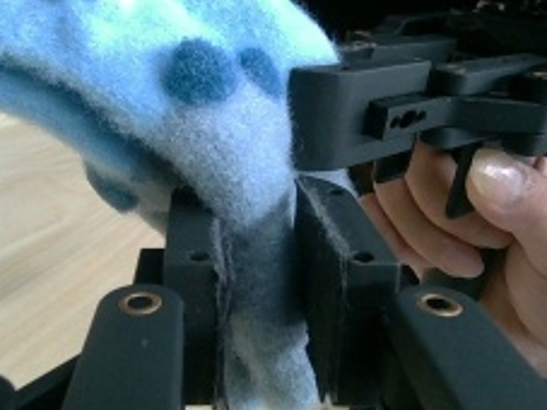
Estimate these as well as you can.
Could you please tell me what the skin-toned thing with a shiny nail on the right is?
A person's hand
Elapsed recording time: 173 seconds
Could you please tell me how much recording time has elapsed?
The elapsed recording time is 173 seconds.
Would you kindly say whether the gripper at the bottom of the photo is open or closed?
Partly open, with soft material between its jaws
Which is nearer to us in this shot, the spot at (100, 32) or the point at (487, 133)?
The spot at (100, 32)
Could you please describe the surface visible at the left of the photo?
It is a light-coloured surface with a wood grain.
